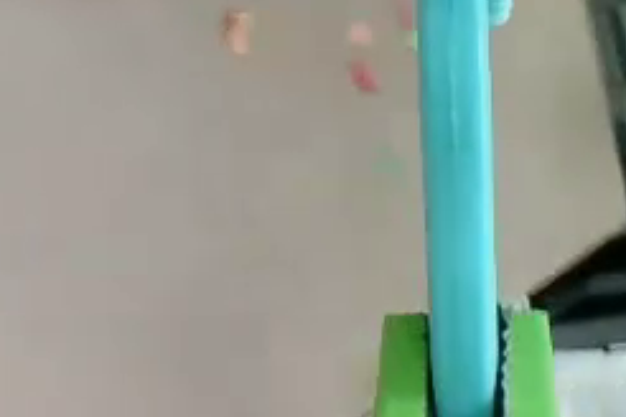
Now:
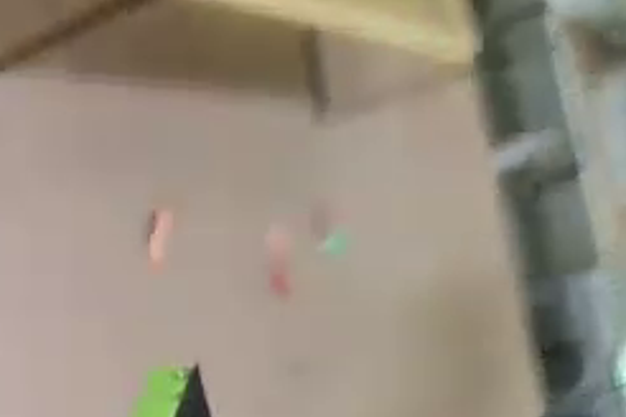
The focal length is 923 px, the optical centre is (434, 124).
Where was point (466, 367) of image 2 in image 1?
[551, 170]
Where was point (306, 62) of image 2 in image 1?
out of view
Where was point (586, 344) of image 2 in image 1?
out of view
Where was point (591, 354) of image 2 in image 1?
out of view
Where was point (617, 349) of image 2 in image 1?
out of view
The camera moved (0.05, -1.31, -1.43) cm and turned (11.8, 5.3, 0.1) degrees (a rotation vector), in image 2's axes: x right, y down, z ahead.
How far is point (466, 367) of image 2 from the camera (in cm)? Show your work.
Match in image 1: (551, 170)
Lens distortion: small
Corrected for the turn = (551, 170) rotated by (-11.8, -5.3, -0.1) degrees = (467, 364)
Shift in y = 364 − 367 = -3 px, too small to triangulate
Depth ≈ 98.3 cm
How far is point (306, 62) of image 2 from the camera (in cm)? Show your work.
Match in image 1: out of view, so can't triangulate
Depth ≈ 84.9 cm
